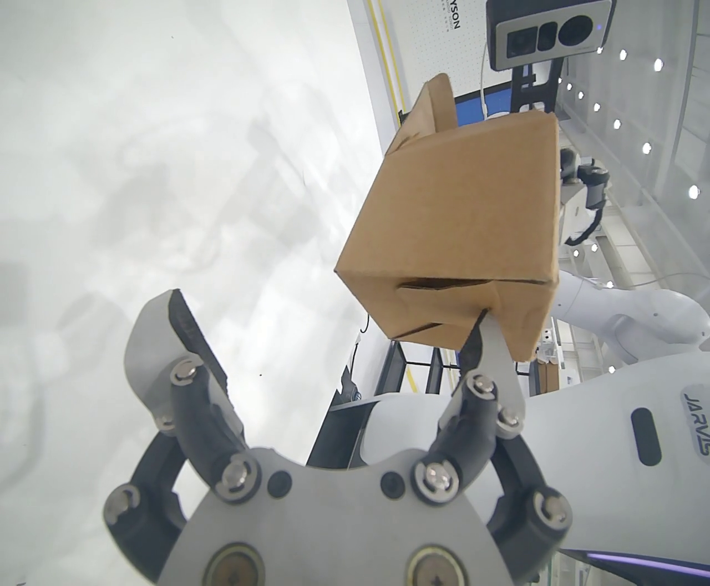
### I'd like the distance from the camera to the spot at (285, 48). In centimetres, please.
31.8 centimetres

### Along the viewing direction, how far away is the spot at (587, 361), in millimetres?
3659 millimetres

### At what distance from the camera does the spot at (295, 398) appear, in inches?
13.7 inches

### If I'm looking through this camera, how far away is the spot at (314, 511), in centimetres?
5.1 centimetres

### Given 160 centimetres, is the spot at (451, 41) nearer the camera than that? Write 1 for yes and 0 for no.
0

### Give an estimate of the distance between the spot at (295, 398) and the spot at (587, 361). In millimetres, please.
5005 millimetres

